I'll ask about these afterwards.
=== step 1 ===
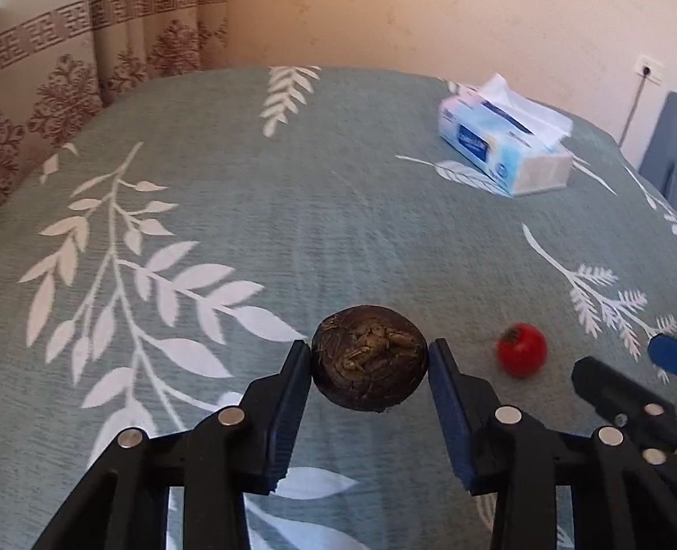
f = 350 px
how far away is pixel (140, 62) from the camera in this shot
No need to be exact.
441 mm.
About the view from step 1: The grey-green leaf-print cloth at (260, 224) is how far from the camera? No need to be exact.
239 mm.
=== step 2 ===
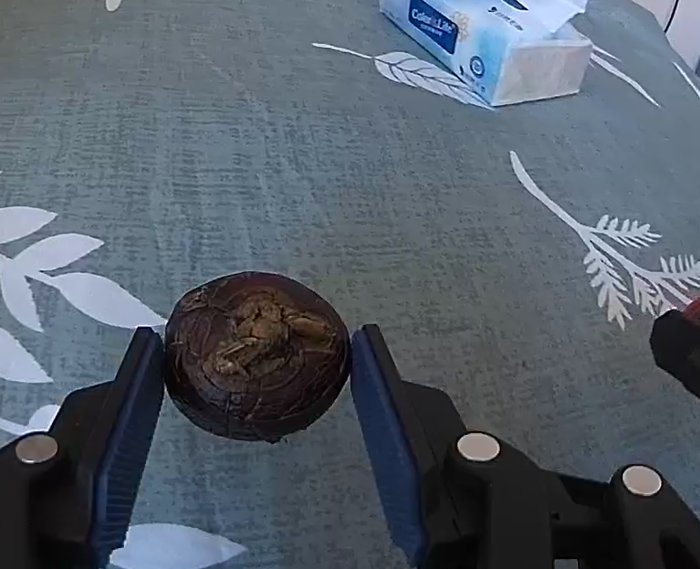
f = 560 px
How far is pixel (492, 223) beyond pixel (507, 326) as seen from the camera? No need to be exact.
34 mm.
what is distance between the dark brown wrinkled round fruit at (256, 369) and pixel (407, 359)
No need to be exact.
91 mm.
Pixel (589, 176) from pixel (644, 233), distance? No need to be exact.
45 mm.
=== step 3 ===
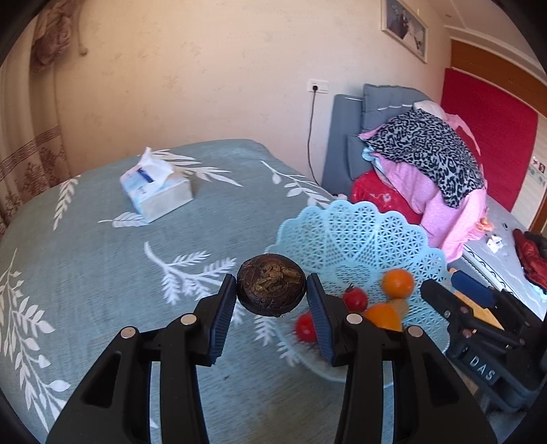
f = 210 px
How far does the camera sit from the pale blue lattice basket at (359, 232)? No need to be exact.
260 mm.
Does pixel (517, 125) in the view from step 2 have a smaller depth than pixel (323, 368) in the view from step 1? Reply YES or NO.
NO.
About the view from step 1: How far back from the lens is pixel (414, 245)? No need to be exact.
235 mm.
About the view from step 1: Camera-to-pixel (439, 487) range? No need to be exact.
132 mm.
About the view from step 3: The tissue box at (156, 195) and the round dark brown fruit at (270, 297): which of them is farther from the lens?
The tissue box.
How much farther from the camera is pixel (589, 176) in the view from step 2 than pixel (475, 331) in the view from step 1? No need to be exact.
100 mm.
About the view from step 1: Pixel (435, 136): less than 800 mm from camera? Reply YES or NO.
YES.
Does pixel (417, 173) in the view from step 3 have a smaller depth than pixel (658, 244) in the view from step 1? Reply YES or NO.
NO.
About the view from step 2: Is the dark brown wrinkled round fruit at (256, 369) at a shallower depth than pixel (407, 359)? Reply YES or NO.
YES.
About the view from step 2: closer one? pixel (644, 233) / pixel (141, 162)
Pixel (141, 162).
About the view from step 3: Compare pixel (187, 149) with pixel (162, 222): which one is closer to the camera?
Pixel (162, 222).
